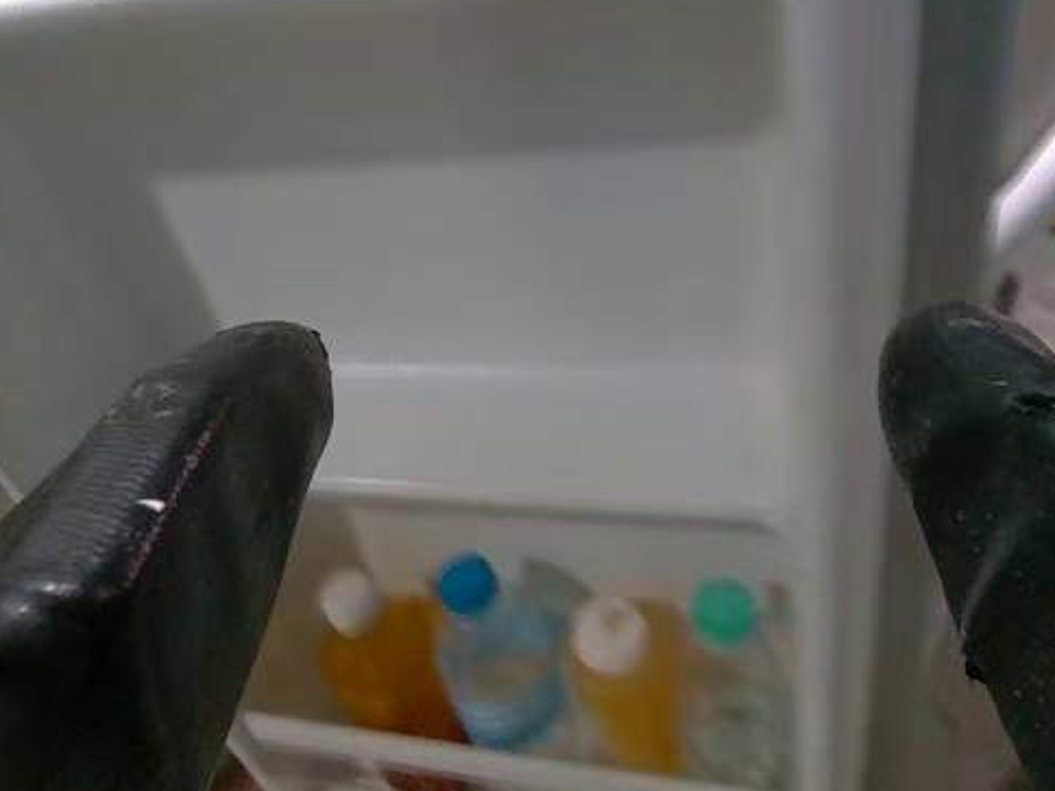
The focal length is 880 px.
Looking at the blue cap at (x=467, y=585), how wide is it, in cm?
3.3 centimeters.
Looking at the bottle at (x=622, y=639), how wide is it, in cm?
5.7 centimeters.
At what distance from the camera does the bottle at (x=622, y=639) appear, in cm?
48.5 centimeters.
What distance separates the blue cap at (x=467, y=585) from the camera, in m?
0.479 meters.
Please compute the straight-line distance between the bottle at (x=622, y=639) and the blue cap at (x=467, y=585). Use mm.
91 millimeters.
